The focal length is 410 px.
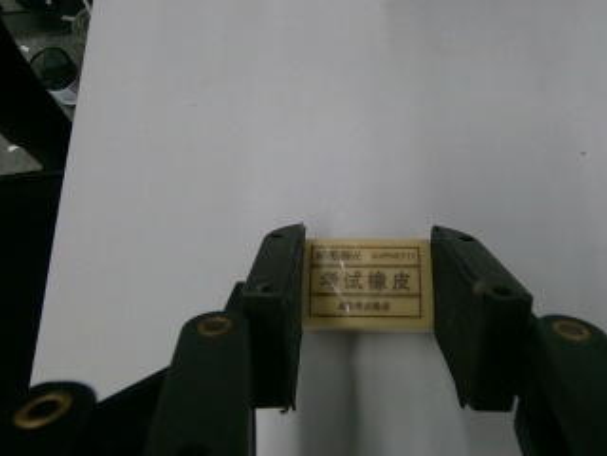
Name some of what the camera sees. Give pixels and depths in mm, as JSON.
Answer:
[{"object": "eraser", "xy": [367, 284], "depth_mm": 84}, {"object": "white sheet", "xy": [416, 114], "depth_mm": 128}]

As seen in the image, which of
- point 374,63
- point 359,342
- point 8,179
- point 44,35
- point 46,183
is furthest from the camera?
point 44,35

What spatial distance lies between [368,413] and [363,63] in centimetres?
10.6

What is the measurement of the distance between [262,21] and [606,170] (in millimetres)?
121

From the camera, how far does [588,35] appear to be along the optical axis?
0.422 feet

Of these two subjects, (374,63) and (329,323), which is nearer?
(329,323)

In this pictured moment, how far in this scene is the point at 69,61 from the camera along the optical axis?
35.51 inches

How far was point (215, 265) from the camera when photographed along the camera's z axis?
12.2 centimetres

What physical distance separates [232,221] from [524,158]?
89 mm

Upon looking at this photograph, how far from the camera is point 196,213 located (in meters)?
0.13

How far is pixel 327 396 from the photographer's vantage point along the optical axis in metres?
0.11

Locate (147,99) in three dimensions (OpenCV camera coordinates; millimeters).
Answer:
(-53, -43, 142)

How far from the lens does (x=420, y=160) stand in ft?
0.40

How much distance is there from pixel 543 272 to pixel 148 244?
0.11 m

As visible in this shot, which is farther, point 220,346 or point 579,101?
point 579,101

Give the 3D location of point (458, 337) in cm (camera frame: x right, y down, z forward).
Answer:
(2.9, 2.0, 7.5)

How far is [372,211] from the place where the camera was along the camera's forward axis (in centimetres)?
12.0

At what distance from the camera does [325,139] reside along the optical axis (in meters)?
0.13
